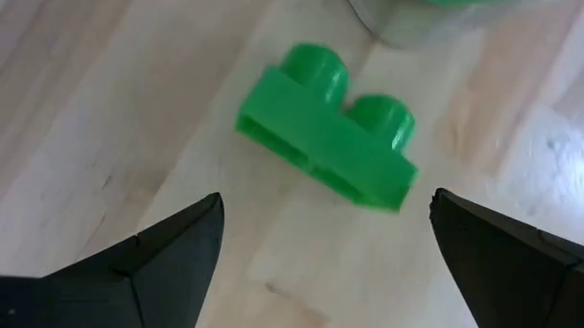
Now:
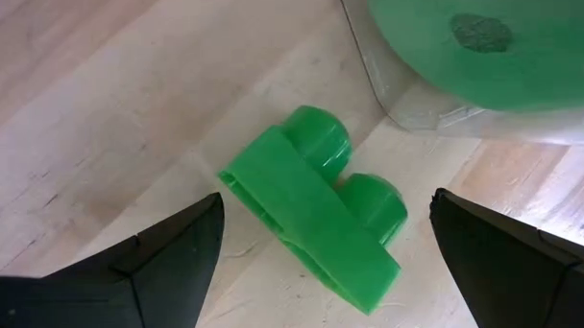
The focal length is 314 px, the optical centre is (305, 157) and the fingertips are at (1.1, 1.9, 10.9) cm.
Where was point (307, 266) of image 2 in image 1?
[336, 189]
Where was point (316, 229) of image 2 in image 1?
[336, 150]
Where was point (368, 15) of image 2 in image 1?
out of view
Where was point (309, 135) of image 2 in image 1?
[309, 69]
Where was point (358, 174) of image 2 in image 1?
[363, 94]
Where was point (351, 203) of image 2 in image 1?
[361, 121]
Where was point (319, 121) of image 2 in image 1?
[315, 54]
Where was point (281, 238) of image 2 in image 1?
[307, 168]
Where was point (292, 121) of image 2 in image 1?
[290, 59]
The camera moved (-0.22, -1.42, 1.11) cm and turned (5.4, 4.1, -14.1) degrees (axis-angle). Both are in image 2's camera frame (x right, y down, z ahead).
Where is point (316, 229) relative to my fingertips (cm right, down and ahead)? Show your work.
Match in image 1: (336, 150)
Lens distortion: small
With the camera's turn undone = (336, 150) rotated by (-5.4, -4.1, 14.1) degrees = (311, 184)
Parallax in y = 184 - 229 = -45 px
Pixels from centre = 184 - 157 = 27 px
Depth = (focal length * move down - pixels from centre * move ahead) / parallax = (314 * (-1.42) - 27 * 1.11) / (-45) = (-445.88 - 29.97) / (-45) = -475.85 / (-45) = 10.6 cm
Right of the camera = (x - centre x) * depth / focal length = (316 - 305) * 10.6 / 314 = 0.4 cm
Down from the camera = (y - centre y) * depth / focal length = (229 - 157) * 10.6 / 314 = 2.4 cm
From the fingertips = (right, down, depth) - fingertips = (0.4, 2.4, 10.6) - (1.1, 1.9, 10.9) = (-0.7, 0.5, -0.3) cm
Between the fingers? yes
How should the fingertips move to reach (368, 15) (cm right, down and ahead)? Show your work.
Match in image 1: out of view, so can't triangulate
Depth by eye: about 13.0 cm
Right of the camera = (x - centre x) * depth / focal length = (368 - 305) * 13.0 / 314 = 2.6 cm
Down from the camera = (y - centre y) * depth / focal length = (15 - 157) * 13.0 / 314 = -5.9 cm
From the fingertips = (right, down, depth) - fingertips = (2.6, -5.9, 13.0) - (1.1, 1.9, 10.9) = (1.5, -7.8, 2.1) cm
Between the fingers? no
